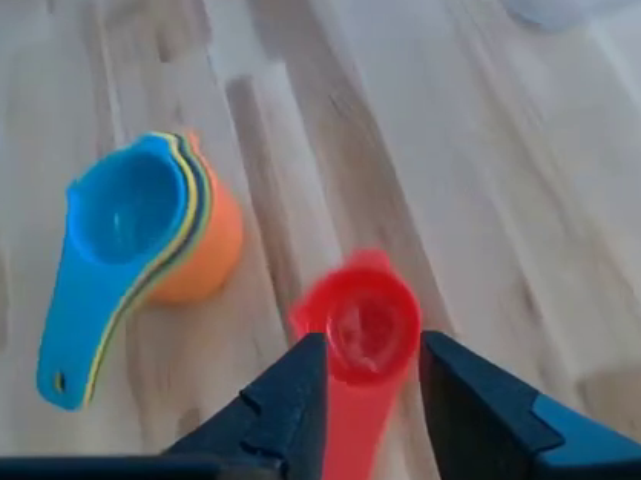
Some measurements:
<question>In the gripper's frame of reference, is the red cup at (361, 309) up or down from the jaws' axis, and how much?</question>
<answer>down 5.5 cm</answer>
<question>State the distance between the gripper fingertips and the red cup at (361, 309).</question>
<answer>14.9 cm</answer>
